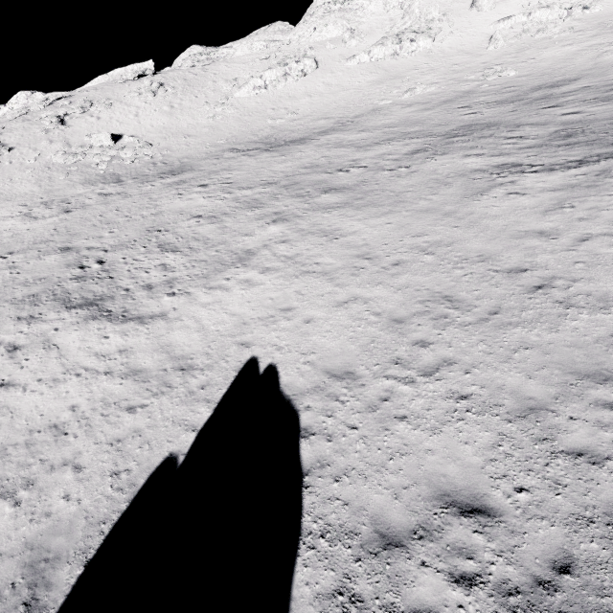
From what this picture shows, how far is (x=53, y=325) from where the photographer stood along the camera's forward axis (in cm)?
1382

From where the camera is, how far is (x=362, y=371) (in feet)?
29.1

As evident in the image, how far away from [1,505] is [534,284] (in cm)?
1625

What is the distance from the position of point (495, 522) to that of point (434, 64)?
4800 cm

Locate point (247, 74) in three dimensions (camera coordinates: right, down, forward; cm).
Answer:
(-863, -3403, 4491)

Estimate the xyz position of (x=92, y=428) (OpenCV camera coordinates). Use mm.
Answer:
(-6722, 3835, 9625)

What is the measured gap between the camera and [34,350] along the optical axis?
503 inches

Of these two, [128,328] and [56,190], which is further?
[56,190]

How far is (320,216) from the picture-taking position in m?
16.4

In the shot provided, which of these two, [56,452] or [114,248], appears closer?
[56,452]

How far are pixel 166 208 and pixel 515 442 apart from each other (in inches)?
904

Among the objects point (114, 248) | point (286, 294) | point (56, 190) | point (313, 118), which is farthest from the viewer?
point (313, 118)

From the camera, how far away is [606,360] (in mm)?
6992

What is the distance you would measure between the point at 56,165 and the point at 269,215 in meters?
29.7

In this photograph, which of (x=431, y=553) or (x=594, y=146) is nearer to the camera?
(x=431, y=553)

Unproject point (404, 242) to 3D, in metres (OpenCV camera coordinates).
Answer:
(4.14, -2.68, 12.91)

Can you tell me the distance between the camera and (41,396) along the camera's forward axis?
35.9ft

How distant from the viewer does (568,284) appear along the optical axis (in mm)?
8828

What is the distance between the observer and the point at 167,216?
66.9 feet

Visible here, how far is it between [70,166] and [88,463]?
1397 inches

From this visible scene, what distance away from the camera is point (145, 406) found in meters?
9.95

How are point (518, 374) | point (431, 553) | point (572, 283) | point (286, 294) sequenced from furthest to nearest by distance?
point (286, 294) → point (572, 283) → point (518, 374) → point (431, 553)

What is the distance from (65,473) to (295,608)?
24.1ft
